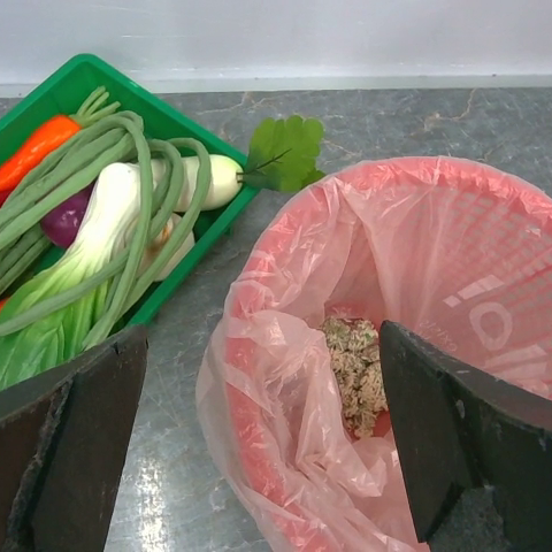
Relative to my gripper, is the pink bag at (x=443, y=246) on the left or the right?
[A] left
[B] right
B

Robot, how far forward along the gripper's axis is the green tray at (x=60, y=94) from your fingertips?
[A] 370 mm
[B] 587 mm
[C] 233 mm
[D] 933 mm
A

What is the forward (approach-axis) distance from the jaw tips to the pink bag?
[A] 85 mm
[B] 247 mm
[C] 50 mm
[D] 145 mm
D

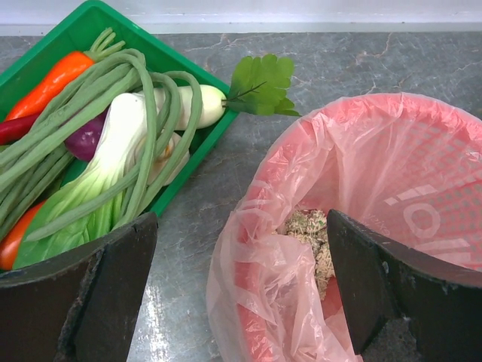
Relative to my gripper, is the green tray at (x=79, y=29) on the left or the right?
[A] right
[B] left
B

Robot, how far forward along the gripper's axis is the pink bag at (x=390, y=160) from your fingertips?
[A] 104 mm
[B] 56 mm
A

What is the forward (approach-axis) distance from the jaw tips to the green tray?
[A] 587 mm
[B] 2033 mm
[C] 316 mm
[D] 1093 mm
C

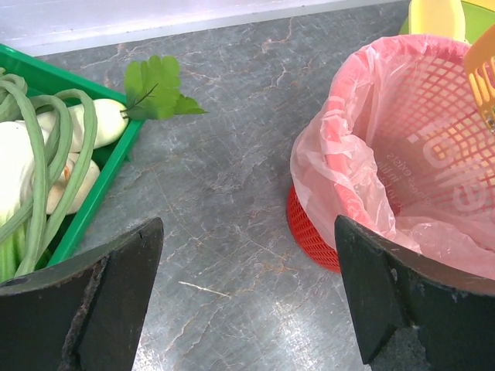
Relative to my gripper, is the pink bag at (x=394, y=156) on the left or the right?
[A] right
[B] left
A

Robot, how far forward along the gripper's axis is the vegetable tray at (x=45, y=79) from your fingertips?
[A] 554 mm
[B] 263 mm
B

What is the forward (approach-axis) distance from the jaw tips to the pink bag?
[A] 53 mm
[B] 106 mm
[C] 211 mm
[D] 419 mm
C

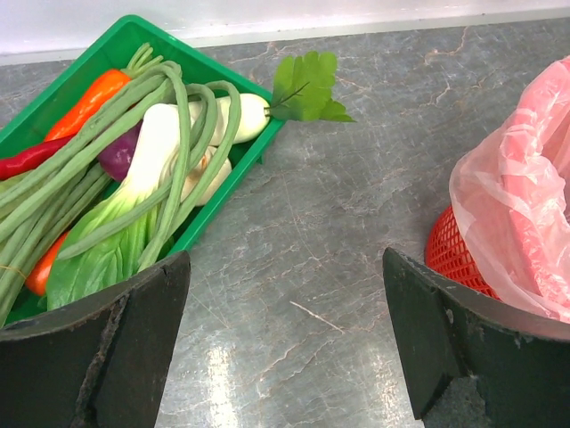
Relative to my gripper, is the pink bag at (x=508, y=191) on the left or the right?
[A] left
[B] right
B

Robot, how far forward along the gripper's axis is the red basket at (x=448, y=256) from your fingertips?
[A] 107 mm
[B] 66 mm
A

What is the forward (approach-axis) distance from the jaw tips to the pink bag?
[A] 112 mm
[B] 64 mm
B

